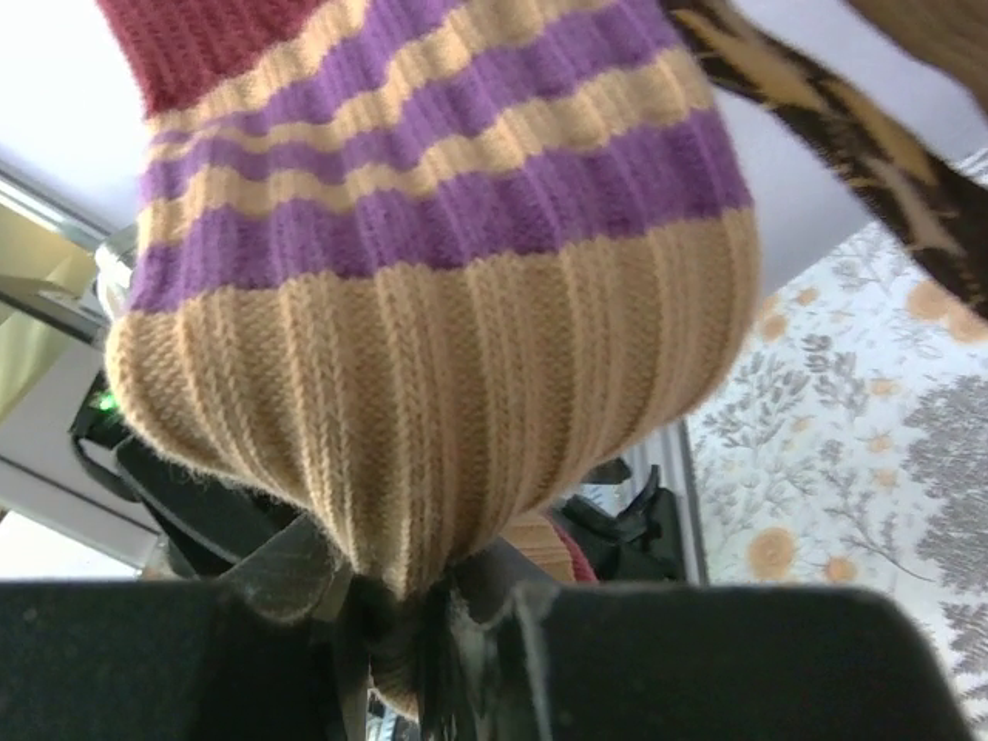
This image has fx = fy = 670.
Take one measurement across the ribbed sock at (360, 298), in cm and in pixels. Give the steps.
Physical span ≈ 8.2 cm
Edges: (130, 298), (757, 298)
Apparent span = 757 - 130 = 627 px
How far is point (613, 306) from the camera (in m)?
0.082
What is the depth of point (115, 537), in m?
2.184
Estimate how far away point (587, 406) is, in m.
0.085
